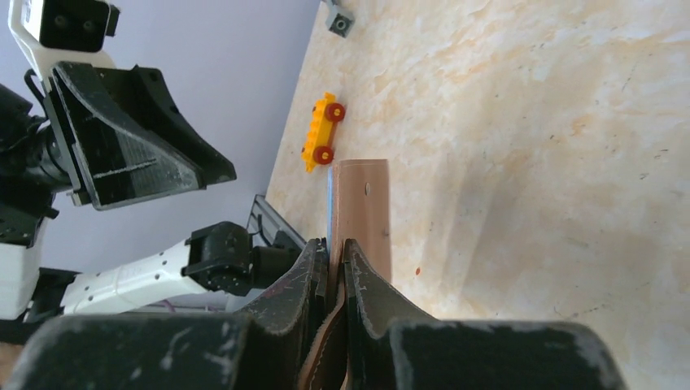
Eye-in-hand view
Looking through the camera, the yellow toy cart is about 0.51 m away.
